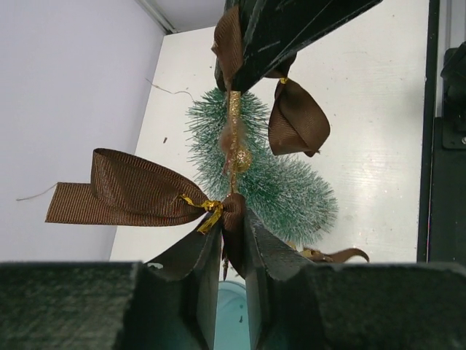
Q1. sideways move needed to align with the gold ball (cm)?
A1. For the gold ball: 0.6 cm right.

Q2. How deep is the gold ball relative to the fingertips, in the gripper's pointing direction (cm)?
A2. 0.7 cm forward.

